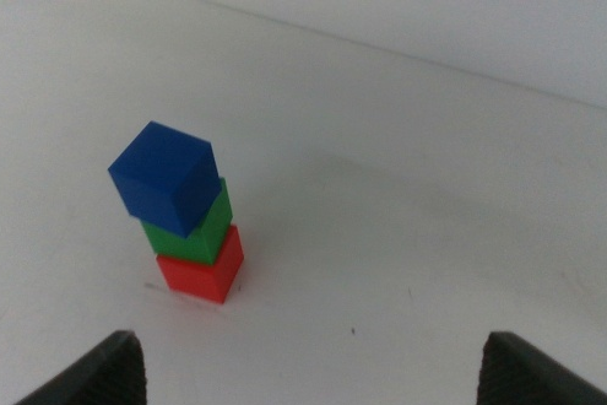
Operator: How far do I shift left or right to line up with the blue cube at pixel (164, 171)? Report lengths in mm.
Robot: Left: 83 millimeters.
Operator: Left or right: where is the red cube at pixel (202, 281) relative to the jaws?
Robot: Left.
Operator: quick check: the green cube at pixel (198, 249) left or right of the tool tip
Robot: Left.
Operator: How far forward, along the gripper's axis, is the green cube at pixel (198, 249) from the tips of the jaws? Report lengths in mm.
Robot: Approx. 281 millimeters.
